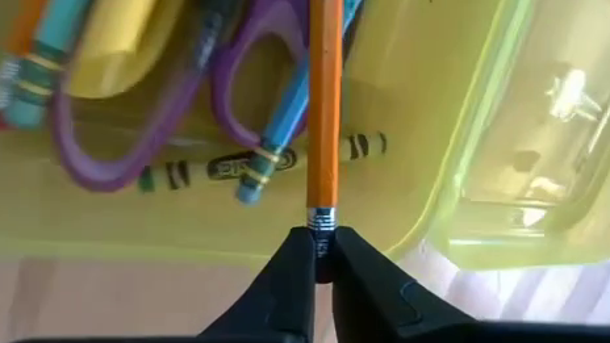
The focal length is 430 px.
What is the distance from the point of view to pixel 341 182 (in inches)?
6.13

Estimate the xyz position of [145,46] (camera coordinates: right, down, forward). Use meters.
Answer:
(-0.039, -0.030, 0.101)

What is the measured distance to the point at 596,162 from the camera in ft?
0.703

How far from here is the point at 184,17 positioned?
0.107m

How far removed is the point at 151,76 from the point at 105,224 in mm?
53

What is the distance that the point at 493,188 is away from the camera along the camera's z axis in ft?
0.638

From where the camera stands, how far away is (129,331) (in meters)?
0.152

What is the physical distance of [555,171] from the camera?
20.6cm

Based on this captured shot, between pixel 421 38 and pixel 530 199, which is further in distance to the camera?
pixel 530 199

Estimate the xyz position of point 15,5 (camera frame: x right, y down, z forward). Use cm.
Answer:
(-7.6, -4.3, 10.6)

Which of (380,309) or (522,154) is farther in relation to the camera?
(522,154)

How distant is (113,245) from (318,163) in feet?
0.271

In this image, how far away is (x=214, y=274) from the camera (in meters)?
0.157

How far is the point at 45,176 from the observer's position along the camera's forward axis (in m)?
0.124

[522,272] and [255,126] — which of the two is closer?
[255,126]

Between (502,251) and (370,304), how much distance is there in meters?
0.169

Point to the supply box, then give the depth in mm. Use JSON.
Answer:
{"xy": [468, 107], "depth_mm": 126}
